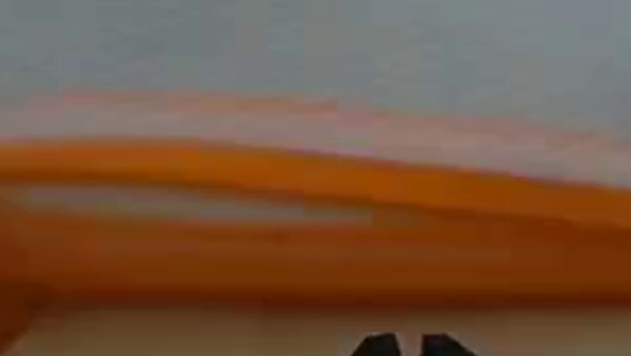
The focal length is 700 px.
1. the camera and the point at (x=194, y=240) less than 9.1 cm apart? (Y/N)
N.
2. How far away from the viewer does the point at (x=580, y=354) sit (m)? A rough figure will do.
About 0.12 m from the camera.
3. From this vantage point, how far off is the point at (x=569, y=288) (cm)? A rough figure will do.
About 13 cm.
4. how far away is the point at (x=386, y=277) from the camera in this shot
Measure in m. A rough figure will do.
Depth: 0.13 m.
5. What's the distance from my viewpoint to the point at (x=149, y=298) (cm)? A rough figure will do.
Somewhere near 13 cm.
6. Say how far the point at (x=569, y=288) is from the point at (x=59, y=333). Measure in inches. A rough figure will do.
It's about 4 in.
